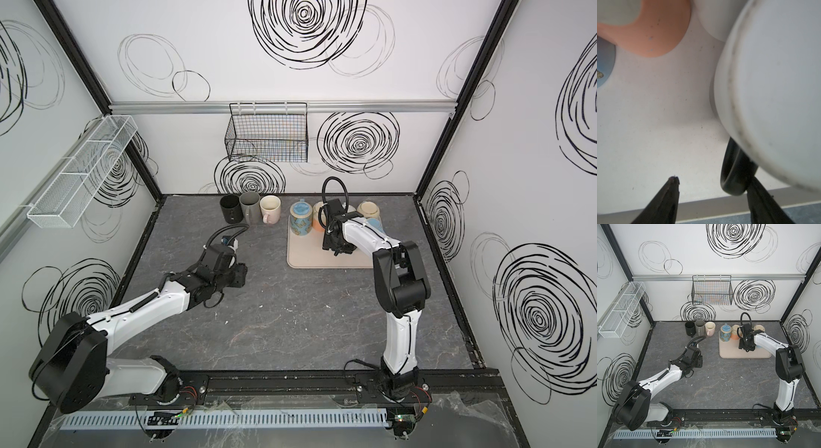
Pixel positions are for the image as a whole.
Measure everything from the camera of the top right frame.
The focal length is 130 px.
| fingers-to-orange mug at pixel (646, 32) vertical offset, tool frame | 9 cm up |
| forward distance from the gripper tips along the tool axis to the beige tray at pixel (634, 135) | 6 cm |
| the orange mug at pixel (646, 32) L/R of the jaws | Left |
